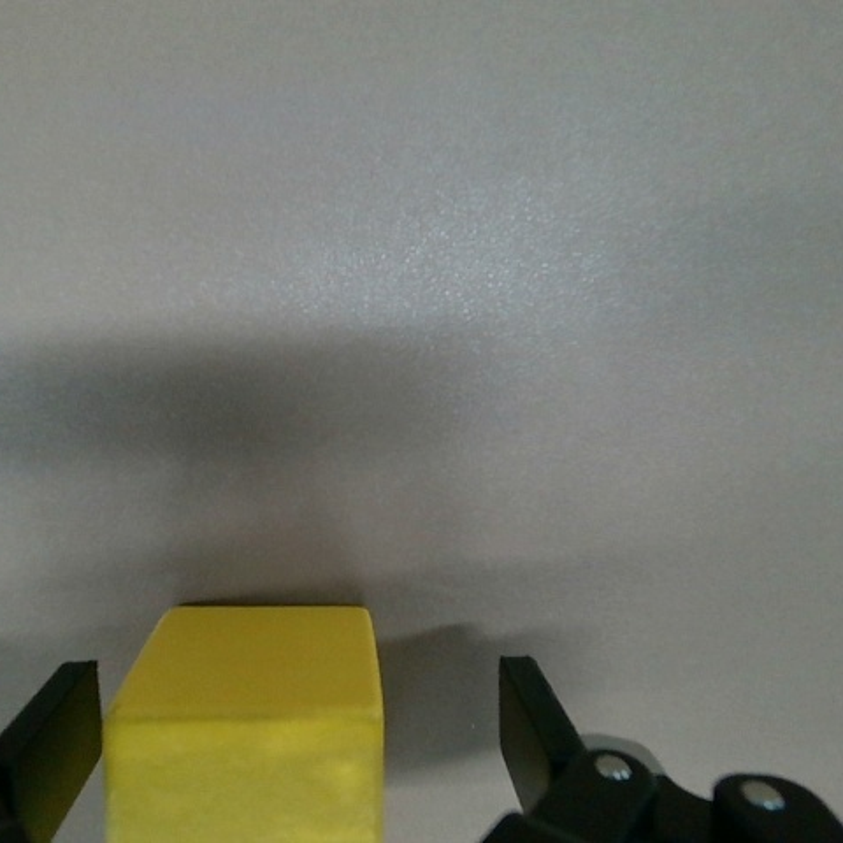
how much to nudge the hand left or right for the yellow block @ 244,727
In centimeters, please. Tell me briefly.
The left/right gap between the gripper fingers and the yellow block @ 244,727 measures 0.7 cm left.
